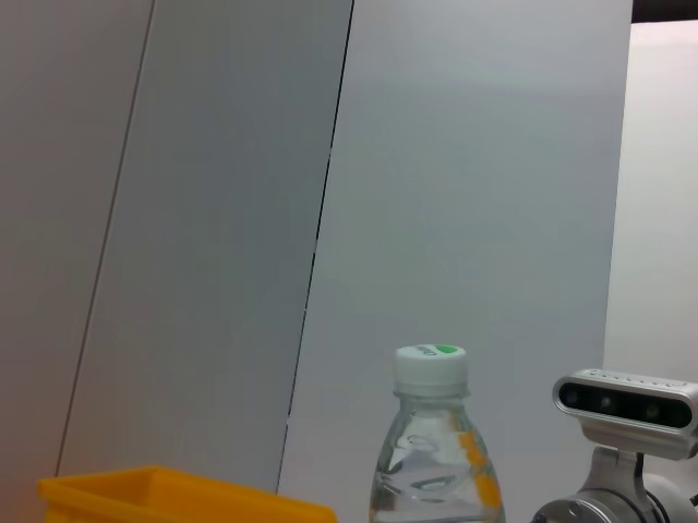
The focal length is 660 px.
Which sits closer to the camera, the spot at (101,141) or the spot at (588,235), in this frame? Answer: the spot at (101,141)
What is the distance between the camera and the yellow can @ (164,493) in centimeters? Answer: 59.5 cm
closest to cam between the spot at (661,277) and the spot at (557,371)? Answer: the spot at (557,371)
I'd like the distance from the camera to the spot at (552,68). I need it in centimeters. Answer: 90.8 cm
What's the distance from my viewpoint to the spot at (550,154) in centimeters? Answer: 88.5 cm
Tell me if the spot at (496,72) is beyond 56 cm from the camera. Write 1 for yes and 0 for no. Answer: 1
